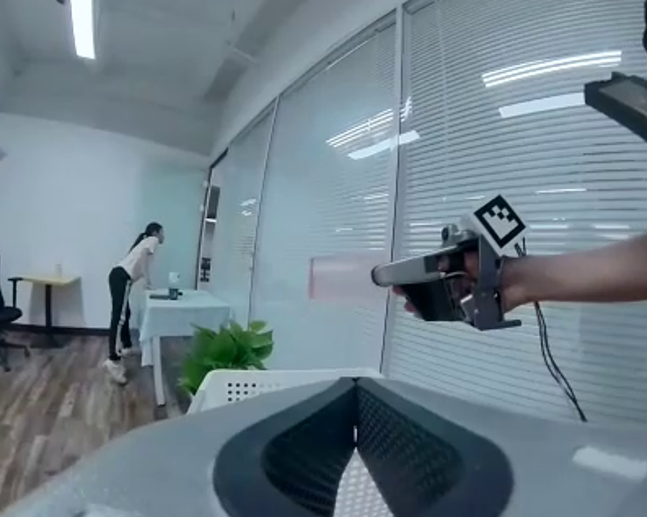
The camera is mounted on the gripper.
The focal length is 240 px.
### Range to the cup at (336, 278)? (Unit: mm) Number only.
309

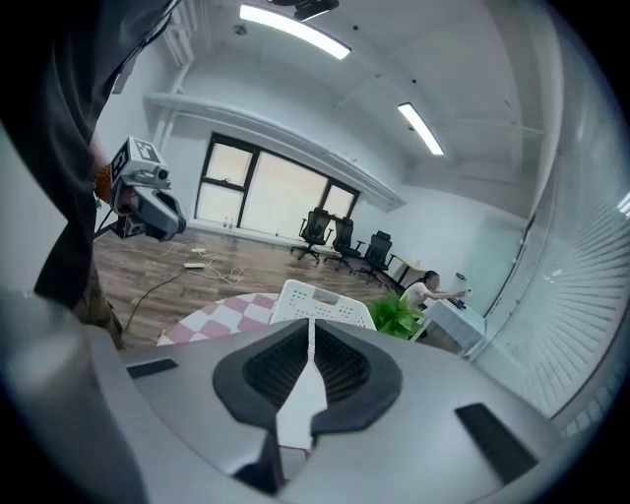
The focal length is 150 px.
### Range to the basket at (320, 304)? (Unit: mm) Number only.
427

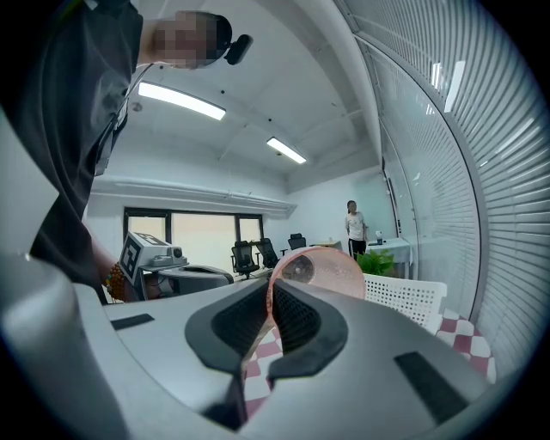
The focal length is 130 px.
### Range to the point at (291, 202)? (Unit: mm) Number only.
4623

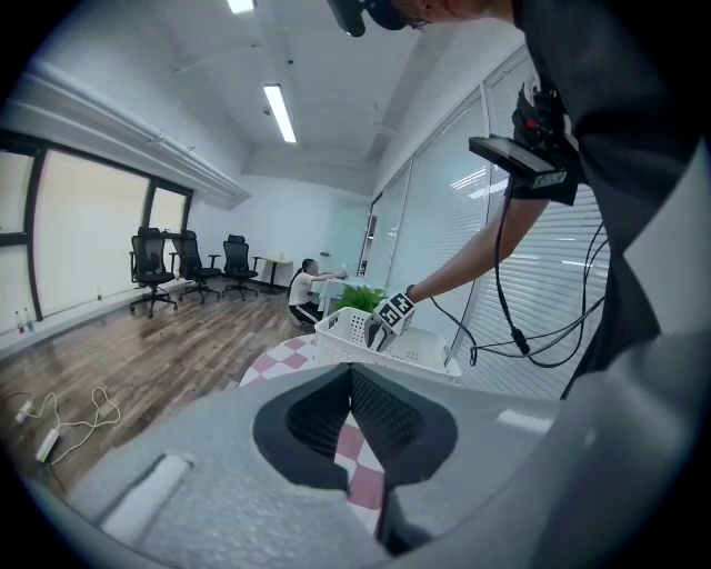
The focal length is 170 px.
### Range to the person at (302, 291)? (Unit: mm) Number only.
2271

